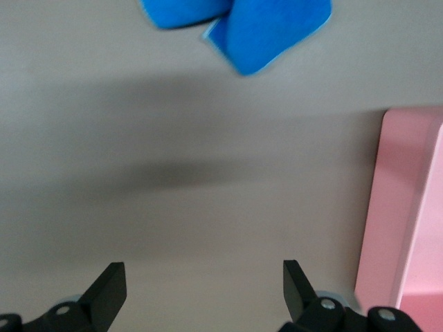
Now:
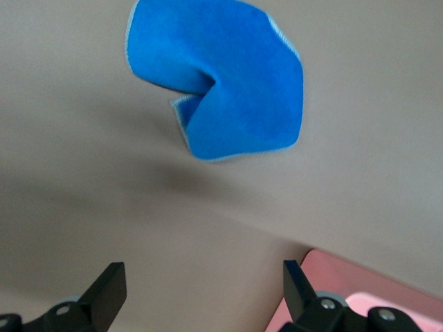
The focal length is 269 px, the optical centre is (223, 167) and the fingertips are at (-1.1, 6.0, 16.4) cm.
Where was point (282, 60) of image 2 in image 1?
out of view
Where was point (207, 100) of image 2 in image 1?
[237, 9]
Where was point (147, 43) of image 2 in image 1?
out of view
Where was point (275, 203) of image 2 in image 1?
[334, 83]
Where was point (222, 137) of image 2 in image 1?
[263, 40]
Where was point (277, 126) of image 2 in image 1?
[308, 4]
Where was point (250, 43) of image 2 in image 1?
out of view
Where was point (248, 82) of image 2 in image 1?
out of view
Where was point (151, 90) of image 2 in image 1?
[180, 35]
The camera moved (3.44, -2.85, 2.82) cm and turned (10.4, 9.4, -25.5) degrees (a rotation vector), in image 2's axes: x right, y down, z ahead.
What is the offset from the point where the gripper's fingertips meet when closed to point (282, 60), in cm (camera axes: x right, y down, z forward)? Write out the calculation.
Same point in image 1: out of view, so can't triangulate
Depth ≈ 26.3 cm
Right of the camera = (x − centre x) × depth ÷ focal length = (282 − 223) × 26.3 ÷ 269 = 5.8 cm
Down from the camera = (y − centre y) × depth ÷ focal length = (60 − 167) × 26.3 ÷ 269 = -10.5 cm
From the fingertips = (right, down, depth) − fingertips = (5.8, -10.5, 26.3) − (-1.1, 6.0, 16.4) = (6.9, -16.5, 9.9) cm
Between the fingers? no
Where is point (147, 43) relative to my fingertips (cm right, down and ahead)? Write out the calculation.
Same point in image 1: out of view, so can't triangulate
Depth ≈ 24.7 cm
Right of the camera = (x − centre x) × depth ÷ focal length = (147 − 223) × 24.7 ÷ 269 = -7.0 cm
Down from the camera = (y − centre y) × depth ÷ focal length = (43 − 167) × 24.7 ÷ 269 = -11.4 cm
From the fingertips = (right, down, depth) − fingertips = (-7.0, -11.4, 24.7) − (-1.1, 6.0, 16.4) = (-5.9, -17.4, 8.3) cm
Between the fingers? no
